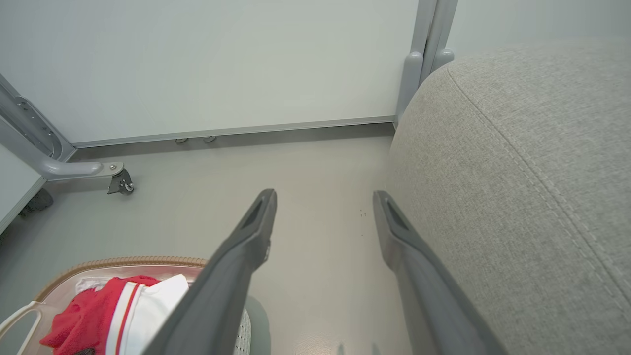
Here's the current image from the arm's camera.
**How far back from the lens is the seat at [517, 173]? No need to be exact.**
0.17 m

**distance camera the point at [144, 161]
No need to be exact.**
0.71 m

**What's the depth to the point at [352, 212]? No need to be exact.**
0.53 m

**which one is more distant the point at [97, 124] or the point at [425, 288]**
the point at [97, 124]

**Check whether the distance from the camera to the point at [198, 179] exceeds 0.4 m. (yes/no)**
yes

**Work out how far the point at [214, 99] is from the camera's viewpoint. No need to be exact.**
0.59 m

